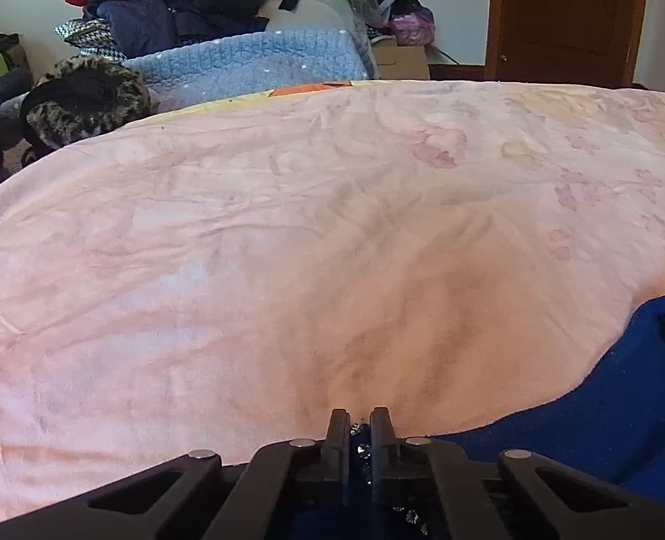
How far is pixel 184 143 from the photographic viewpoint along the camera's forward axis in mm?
340

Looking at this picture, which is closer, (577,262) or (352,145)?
(577,262)

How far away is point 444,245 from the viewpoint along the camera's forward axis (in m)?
0.227

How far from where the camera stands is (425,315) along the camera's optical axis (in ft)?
0.638

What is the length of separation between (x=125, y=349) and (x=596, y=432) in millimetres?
197

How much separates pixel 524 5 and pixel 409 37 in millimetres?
685

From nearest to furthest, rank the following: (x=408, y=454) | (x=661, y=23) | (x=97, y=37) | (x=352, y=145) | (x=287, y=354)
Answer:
(x=408, y=454)
(x=287, y=354)
(x=352, y=145)
(x=97, y=37)
(x=661, y=23)

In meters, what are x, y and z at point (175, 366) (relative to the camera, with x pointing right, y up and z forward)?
(-0.066, -0.039, 0.180)

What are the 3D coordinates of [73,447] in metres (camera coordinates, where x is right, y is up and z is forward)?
(-0.104, -0.068, 0.150)

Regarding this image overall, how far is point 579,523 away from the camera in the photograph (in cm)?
5.5

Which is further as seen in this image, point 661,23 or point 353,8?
point 661,23

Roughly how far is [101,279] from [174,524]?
7.42 inches

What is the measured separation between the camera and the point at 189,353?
0.605 ft

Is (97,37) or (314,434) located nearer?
(314,434)

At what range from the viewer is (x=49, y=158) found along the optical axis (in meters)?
0.331

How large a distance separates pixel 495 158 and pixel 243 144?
18.1 cm

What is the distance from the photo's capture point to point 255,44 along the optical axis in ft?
1.933

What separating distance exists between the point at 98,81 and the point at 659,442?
0.531 meters

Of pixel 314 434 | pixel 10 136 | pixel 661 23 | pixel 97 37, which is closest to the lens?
pixel 314 434

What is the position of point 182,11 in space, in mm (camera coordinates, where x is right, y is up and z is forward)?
(-436, 750, 1114)

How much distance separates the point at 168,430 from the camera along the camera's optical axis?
157 mm

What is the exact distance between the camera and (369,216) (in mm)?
247

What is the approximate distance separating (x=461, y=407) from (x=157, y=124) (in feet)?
1.143
